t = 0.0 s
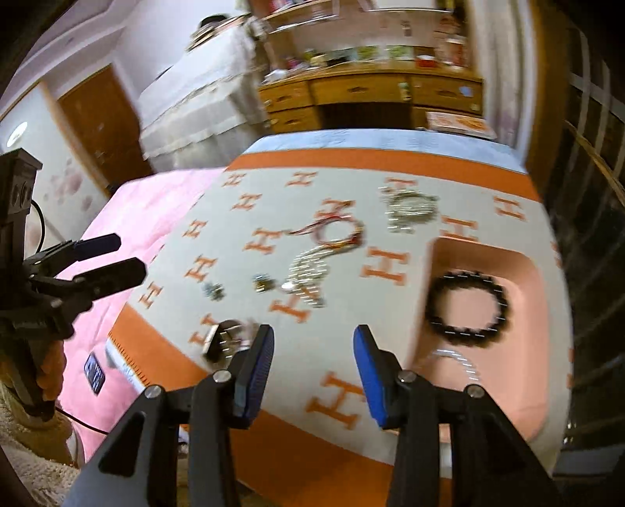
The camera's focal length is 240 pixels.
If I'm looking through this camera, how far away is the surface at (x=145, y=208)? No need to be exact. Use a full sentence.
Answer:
The estimated depth of the surface at (x=145, y=208) from the camera is 910 millimetres.
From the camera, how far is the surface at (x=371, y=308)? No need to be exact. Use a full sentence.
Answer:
In this image, the depth of the surface at (x=371, y=308) is roughly 231 millimetres.
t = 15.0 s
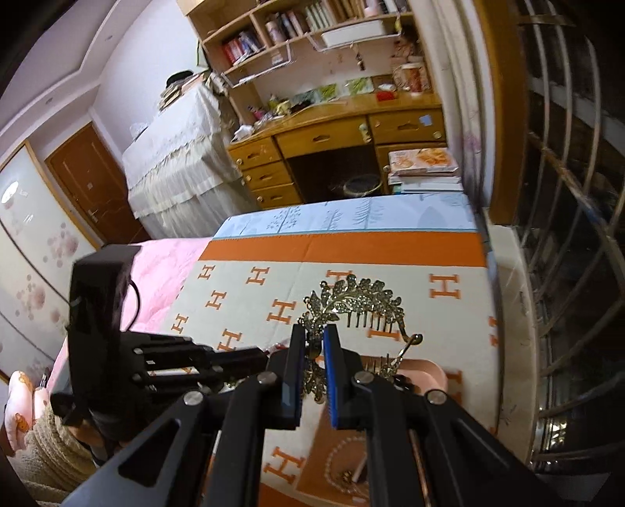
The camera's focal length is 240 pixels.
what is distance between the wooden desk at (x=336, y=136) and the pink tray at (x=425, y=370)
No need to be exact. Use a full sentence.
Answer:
In the real scene, the wooden desk at (x=336, y=136) and the pink tray at (x=425, y=370) are separated by 1055 millimetres, point to point.
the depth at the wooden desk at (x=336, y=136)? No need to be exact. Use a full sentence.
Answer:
Measured from the camera, the wooden desk at (x=336, y=136) is 992 millimetres away.
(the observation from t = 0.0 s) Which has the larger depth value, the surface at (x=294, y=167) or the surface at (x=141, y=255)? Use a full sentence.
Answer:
In terms of distance to the camera, between the surface at (x=294, y=167) and the surface at (x=141, y=255) the larger belongs to the surface at (x=141, y=255).
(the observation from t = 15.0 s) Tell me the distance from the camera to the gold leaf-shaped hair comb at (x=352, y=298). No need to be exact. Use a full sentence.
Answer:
The distance between the lens and the gold leaf-shaped hair comb at (x=352, y=298) is 145 millimetres.
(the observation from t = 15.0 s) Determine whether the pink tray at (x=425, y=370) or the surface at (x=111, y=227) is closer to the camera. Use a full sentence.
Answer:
Of the pink tray at (x=425, y=370) and the surface at (x=111, y=227), the lower depth value goes to the pink tray at (x=425, y=370).
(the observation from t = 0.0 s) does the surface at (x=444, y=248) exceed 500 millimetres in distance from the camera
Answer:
No
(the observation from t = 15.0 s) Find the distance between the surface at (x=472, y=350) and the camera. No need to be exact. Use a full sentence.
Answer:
The camera sees the surface at (x=472, y=350) at a depth of 241 millimetres.
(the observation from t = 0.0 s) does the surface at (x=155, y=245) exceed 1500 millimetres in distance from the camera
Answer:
No
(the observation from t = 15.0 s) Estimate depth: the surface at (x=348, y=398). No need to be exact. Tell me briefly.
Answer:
The depth of the surface at (x=348, y=398) is 70 millimetres.
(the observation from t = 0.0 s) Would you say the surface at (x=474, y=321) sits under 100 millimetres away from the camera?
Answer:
No
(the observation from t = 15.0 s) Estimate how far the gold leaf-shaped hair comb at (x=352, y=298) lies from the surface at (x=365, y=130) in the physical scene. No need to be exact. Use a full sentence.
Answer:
The distance separating the surface at (x=365, y=130) and the gold leaf-shaped hair comb at (x=352, y=298) is roughly 1023 millimetres.
